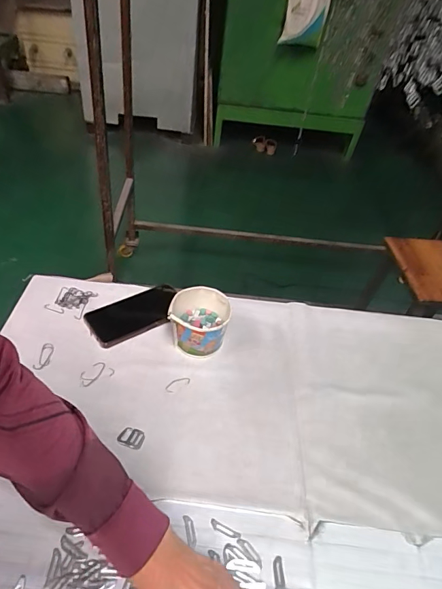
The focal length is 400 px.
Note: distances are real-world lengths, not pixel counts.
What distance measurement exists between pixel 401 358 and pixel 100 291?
1.751 feet

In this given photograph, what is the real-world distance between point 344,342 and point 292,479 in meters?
0.277

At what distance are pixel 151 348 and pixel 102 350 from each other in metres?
0.077

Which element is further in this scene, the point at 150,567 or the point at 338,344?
the point at 338,344

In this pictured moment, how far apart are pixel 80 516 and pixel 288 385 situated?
1.222 feet

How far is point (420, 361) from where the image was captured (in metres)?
0.685

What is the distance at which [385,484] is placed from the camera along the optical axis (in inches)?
19.99

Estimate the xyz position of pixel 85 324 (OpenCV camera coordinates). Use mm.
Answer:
(-222, 50, 631)

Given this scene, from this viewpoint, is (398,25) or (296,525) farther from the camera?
(398,25)

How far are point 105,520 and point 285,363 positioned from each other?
1.290 ft

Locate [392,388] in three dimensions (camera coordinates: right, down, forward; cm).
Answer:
(26.8, 15.0, 62.7)

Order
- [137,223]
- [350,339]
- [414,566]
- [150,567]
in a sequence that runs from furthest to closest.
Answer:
[137,223], [350,339], [414,566], [150,567]

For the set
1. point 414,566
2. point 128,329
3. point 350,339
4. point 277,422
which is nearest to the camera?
point 414,566

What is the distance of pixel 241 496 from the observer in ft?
1.528

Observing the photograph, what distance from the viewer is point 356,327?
72.4cm

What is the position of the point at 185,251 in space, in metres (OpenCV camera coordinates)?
(-0.195, -0.228, 2.168)

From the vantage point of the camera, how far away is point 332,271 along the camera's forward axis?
2.169 metres

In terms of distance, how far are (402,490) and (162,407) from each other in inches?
13.02

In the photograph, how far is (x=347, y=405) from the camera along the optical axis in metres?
0.591

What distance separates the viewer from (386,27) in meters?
1.486

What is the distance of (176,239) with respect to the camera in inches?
83.59

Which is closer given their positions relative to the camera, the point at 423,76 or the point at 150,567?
the point at 150,567

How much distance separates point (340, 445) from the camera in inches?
21.22
